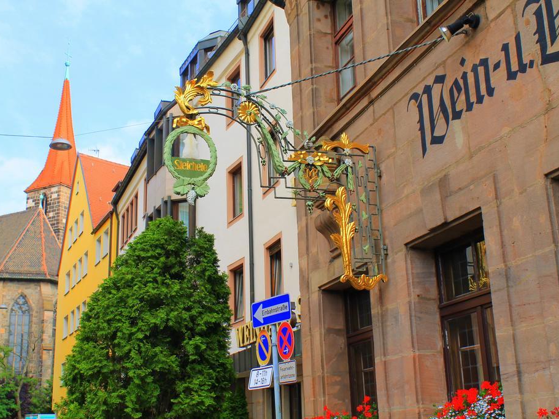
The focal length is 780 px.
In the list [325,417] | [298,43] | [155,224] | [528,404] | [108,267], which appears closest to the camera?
[528,404]

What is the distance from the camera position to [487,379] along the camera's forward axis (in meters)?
7.49

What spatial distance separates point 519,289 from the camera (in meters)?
6.58

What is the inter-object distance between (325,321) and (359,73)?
3.37 meters

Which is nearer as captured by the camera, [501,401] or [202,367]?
[501,401]

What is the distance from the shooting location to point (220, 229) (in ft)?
69.1

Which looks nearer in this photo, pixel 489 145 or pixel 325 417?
pixel 489 145

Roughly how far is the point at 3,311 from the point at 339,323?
187ft

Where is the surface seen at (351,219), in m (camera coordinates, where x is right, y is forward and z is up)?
(0.85, 9.27, -0.12)

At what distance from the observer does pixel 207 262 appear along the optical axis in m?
15.7

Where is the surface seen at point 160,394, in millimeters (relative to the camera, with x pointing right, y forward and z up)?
(-2200, 14416, -3424)

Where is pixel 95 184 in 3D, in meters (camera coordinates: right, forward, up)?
(-10.62, 44.95, 1.45)

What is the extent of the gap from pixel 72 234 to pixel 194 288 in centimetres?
3298

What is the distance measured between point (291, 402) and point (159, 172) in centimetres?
1275

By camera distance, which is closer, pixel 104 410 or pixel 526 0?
pixel 526 0

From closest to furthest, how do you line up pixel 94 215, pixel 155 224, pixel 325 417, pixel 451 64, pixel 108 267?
pixel 451 64, pixel 325 417, pixel 155 224, pixel 108 267, pixel 94 215

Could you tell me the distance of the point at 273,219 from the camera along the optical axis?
56.5 feet

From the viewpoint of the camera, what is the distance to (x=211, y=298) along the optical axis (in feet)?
50.3

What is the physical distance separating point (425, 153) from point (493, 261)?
1.65m

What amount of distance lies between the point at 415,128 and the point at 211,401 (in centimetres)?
753

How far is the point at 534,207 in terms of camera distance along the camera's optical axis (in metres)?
6.44

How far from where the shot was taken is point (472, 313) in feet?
25.8

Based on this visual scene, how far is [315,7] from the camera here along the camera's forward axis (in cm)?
1215
